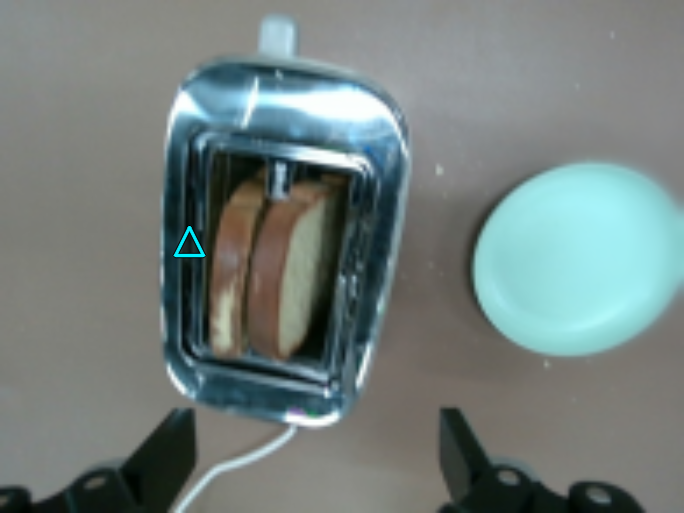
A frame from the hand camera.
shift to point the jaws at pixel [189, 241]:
Left by 9 cm and up by 7 cm
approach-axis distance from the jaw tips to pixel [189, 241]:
11 cm
